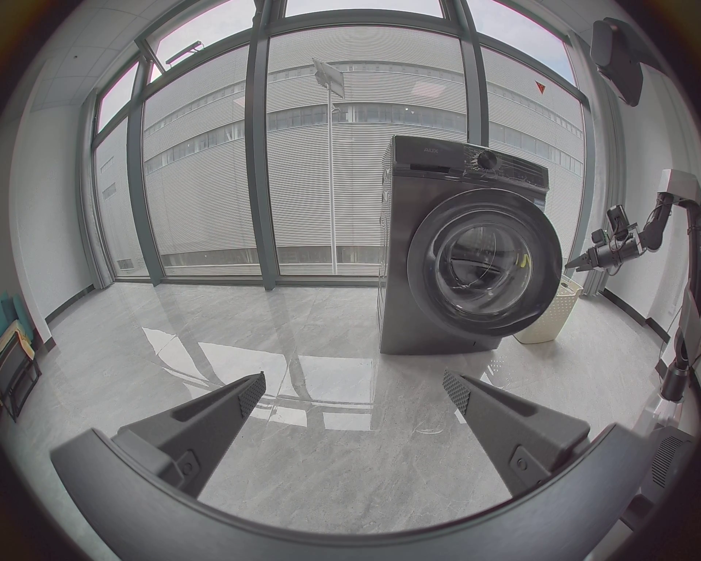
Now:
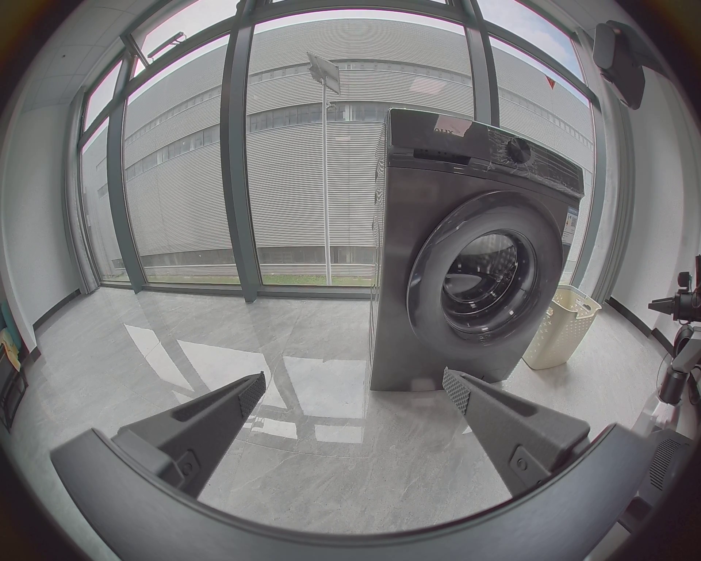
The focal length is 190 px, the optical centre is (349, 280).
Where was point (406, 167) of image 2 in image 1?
[406, 176]
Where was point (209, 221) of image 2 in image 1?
[231, 218]
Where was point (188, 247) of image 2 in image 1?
[210, 241]
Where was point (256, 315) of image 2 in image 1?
[276, 300]
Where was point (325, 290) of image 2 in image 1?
[337, 279]
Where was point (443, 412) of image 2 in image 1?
[441, 372]
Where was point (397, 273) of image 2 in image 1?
[400, 250]
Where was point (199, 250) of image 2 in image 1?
[220, 244]
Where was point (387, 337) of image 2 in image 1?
[394, 302]
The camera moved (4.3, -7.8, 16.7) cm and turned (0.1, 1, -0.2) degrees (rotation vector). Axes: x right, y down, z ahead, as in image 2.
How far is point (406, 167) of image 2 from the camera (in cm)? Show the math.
Match in image 1: (406, 176)
Lens distortion: too large to triangulate
Estimated depth ≈ 32.6 cm
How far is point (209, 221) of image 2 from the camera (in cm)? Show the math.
Match in image 1: (231, 218)
Lens distortion: too large to triangulate
Estimated depth ≈ 113.0 cm
